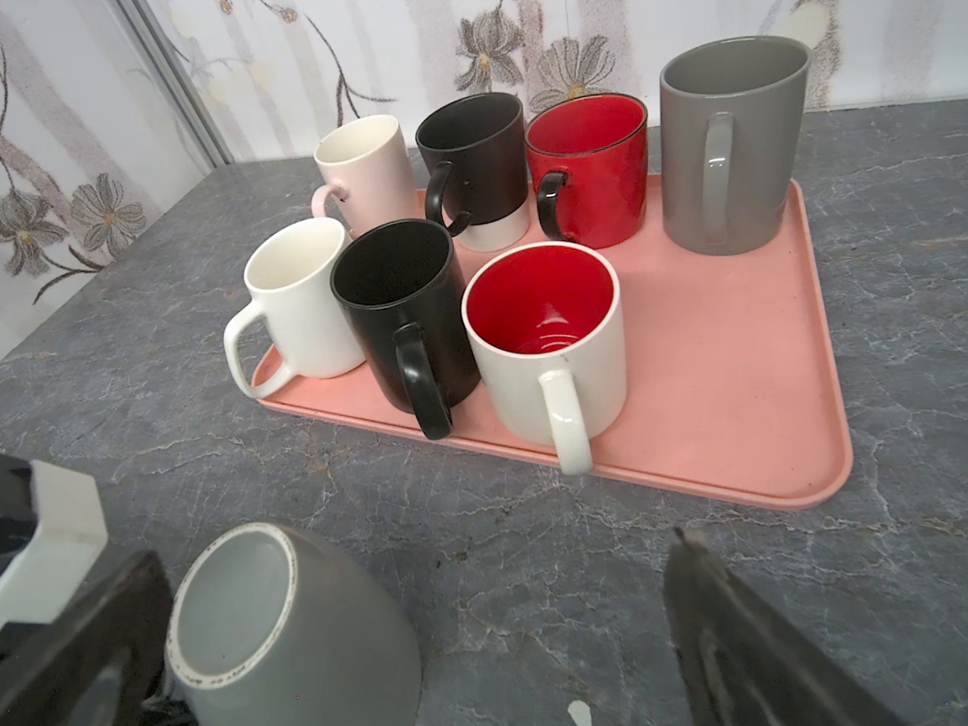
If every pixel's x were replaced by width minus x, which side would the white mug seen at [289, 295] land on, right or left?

right

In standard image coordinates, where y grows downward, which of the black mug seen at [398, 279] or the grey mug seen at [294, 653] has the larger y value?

the grey mug

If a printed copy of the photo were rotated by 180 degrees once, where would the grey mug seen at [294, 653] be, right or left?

right

